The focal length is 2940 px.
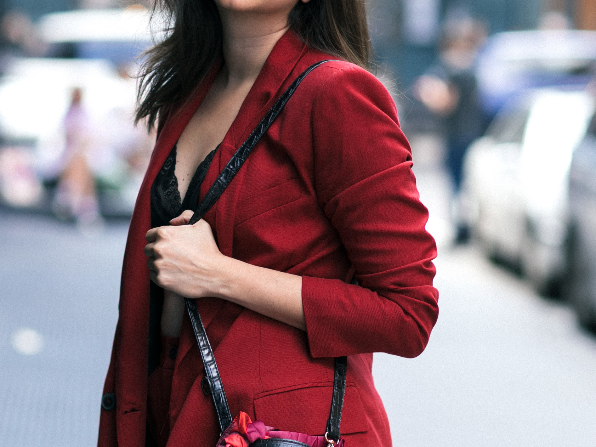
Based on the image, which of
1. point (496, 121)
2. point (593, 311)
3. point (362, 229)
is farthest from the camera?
point (496, 121)

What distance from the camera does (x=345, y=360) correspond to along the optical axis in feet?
15.9

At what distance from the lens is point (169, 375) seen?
5.05 metres

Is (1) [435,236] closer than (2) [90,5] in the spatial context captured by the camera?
Yes

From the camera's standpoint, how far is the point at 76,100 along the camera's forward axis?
29.7 m

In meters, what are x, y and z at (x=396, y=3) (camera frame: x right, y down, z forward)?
(2.15, -4.82, 64.42)

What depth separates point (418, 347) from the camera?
487 cm

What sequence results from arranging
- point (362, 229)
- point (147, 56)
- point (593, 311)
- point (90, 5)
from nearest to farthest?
1. point (362, 229)
2. point (147, 56)
3. point (593, 311)
4. point (90, 5)

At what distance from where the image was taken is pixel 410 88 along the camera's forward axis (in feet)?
196

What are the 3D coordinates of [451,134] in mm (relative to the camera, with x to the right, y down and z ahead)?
(1494, -865, 28705)

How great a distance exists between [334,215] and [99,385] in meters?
10.6

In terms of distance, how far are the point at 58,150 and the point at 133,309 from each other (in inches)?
1035

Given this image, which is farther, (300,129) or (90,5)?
(90,5)

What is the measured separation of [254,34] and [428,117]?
163 ft

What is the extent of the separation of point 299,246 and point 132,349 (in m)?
0.40

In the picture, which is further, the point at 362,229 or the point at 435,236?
the point at 435,236

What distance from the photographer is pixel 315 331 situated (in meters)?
4.71

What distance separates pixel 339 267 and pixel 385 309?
217mm

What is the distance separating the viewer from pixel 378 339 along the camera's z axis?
476 centimetres

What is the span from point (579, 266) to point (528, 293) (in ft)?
10.5

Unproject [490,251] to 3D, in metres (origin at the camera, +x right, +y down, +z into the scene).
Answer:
(1.73, 0.25, 26.36)

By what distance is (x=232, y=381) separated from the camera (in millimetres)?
4717

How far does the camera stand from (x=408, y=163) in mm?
4752
